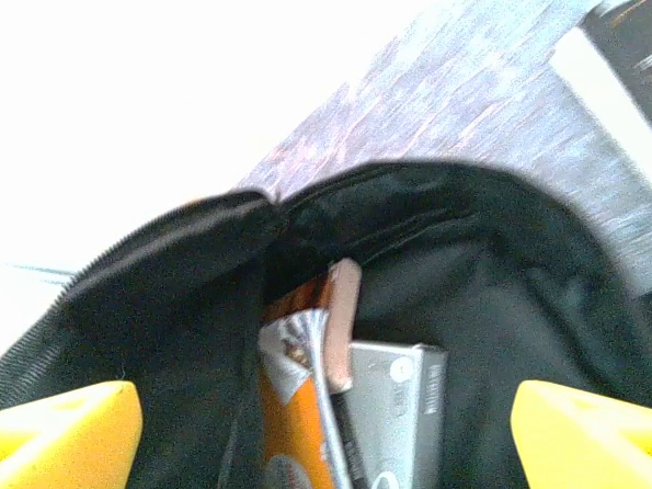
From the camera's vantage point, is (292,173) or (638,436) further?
(292,173)

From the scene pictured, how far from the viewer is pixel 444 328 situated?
305 millimetres

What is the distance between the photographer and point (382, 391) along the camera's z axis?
283mm

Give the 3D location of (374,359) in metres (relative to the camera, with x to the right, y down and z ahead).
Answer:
(0.033, 0.079, 0.295)

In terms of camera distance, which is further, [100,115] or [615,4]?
[100,115]

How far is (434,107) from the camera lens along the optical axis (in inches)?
14.72

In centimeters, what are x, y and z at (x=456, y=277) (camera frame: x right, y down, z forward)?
(9.3, 2.4, 30.4)

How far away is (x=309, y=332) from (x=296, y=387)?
36mm

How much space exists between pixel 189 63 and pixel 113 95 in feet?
0.304

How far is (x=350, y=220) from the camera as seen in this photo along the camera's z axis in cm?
30.2

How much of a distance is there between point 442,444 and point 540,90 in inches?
10.14

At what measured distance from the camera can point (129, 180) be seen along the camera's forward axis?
0.572 m

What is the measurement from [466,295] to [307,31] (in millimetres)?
305

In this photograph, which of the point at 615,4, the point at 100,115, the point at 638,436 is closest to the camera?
the point at 638,436

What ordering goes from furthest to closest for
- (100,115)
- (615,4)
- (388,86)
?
1. (100,115)
2. (388,86)
3. (615,4)

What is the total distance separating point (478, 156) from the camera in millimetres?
334

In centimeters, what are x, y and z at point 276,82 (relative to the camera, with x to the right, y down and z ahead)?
(-5.5, -18.1, 47.6)

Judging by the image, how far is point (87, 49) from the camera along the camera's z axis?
0.405 meters

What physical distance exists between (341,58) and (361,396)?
0.349 metres

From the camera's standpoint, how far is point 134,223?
2.155 ft

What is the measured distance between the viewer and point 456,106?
358 millimetres

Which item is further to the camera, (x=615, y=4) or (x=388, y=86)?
(x=388, y=86)

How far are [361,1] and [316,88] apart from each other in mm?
108
